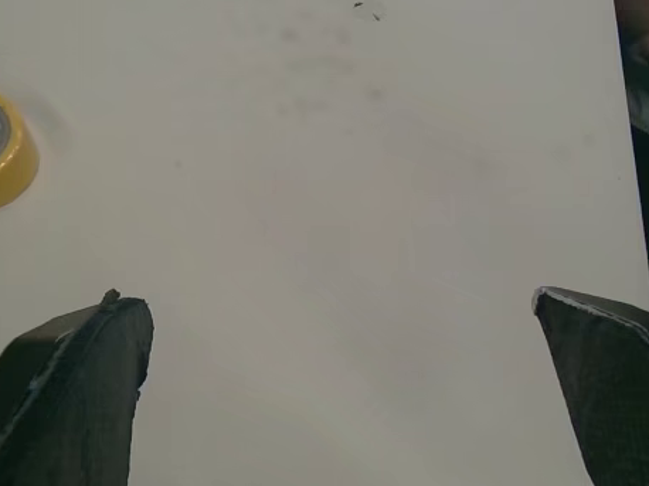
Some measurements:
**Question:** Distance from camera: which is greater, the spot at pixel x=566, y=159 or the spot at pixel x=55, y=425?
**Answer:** The spot at pixel x=566, y=159

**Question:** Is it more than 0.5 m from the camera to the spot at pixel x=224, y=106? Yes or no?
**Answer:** No

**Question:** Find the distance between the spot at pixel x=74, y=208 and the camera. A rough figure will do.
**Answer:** ~0.21 m

